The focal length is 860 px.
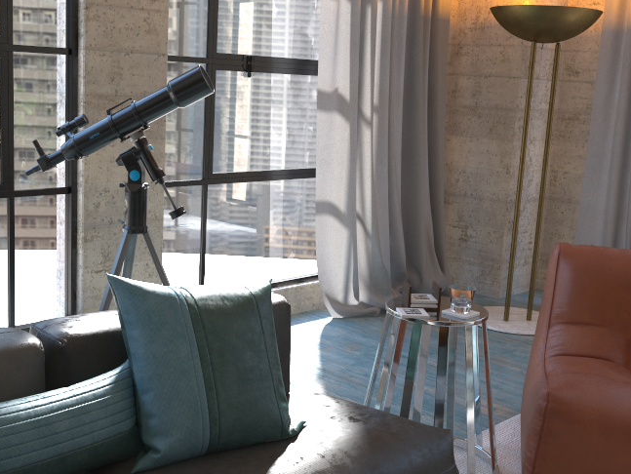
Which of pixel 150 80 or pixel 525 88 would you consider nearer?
pixel 150 80

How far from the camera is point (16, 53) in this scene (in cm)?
367

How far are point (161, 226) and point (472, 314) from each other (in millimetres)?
1902

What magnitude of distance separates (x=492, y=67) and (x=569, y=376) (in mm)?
2963

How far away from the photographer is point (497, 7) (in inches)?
189

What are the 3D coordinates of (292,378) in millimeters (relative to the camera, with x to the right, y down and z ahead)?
(-109, 660, 4019)

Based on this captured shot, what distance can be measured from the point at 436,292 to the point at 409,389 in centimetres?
36

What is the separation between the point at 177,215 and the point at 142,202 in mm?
148

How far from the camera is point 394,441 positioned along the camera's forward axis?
2.49 m

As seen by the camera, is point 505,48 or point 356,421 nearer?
point 356,421

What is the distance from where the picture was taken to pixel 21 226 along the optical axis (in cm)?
382

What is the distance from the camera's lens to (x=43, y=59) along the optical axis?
12.3 feet

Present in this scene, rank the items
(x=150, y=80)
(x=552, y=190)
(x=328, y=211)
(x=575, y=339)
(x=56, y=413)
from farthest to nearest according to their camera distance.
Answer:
(x=552, y=190), (x=328, y=211), (x=150, y=80), (x=575, y=339), (x=56, y=413)

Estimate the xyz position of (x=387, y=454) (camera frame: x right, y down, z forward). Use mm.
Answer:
(202, 611, 2424)

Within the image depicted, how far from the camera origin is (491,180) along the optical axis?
5727 mm

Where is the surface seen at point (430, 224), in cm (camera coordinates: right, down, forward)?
(72, -8, 543)

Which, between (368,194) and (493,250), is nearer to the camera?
(368,194)

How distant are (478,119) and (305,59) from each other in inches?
56.0

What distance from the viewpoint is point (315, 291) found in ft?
17.1

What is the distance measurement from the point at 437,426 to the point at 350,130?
2378mm

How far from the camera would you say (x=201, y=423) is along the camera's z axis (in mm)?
2211

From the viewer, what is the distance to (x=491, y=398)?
10.2ft

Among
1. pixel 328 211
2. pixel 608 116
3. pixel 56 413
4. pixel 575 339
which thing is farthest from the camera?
pixel 608 116
